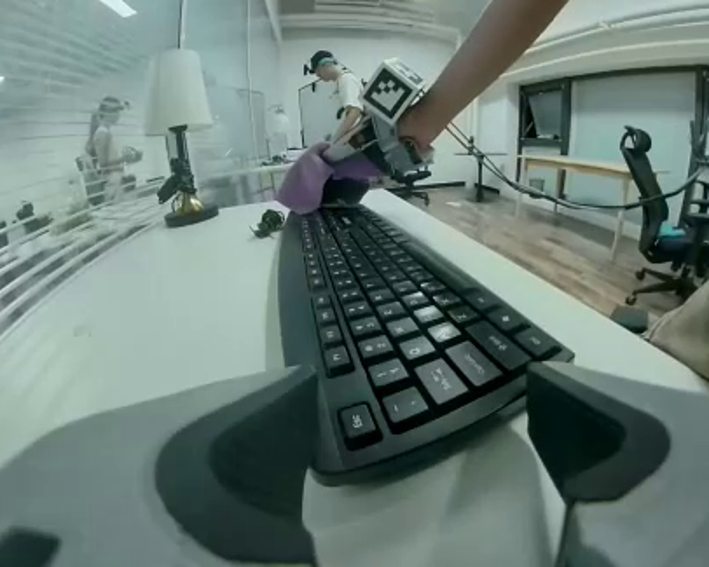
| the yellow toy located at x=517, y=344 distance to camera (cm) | Can't see any yellow toy |
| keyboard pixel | x=395, y=321 |
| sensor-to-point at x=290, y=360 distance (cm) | 15.6 |
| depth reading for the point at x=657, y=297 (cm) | 94.5 |
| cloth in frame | Yep |
